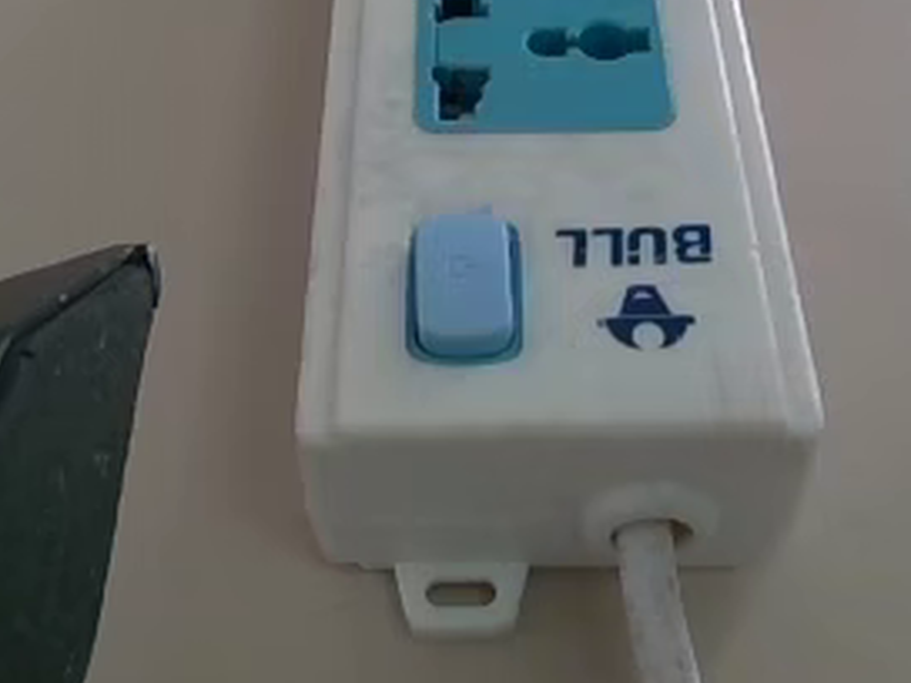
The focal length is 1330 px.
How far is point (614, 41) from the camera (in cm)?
17.5
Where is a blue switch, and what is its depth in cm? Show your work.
Pixel: (460, 272)
Edge pixels: (410, 286), (520, 286)
Size in the image = 520 - 410 = 110 px
True size ≈ 1.2 cm
Distance = focal length × true size / size in the image = 1330 × 1.2 / 110 = 14.5 cm
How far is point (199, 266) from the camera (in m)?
0.192
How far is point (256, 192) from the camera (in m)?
0.201
